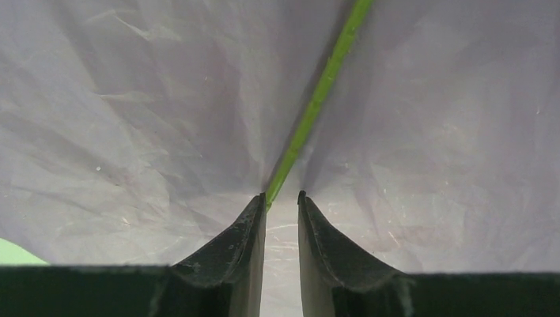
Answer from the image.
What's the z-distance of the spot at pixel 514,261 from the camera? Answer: around 17.0 centimeters
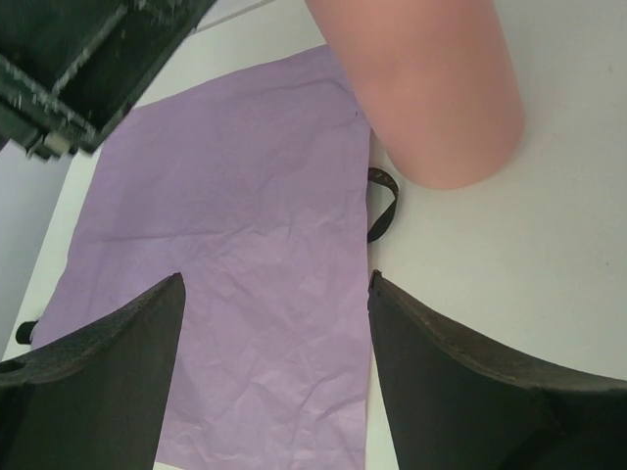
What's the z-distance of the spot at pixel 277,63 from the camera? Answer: around 59.9 centimeters
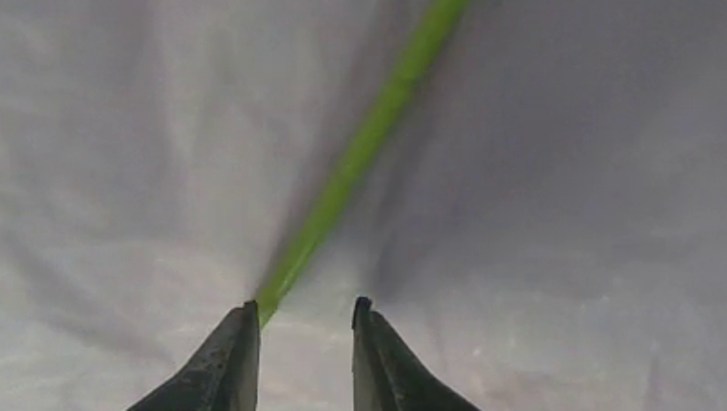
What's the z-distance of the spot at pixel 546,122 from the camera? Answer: around 13.2 centimeters
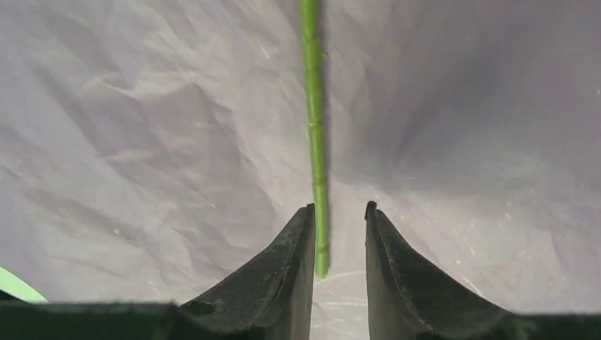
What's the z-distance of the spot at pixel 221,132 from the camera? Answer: around 16.5 centimeters
